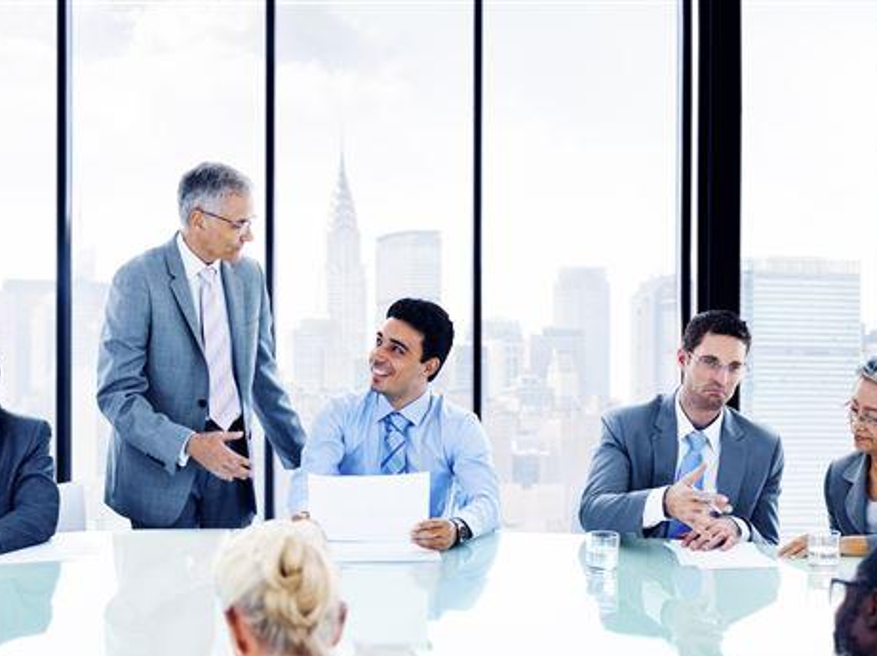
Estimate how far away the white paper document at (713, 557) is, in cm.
301.0
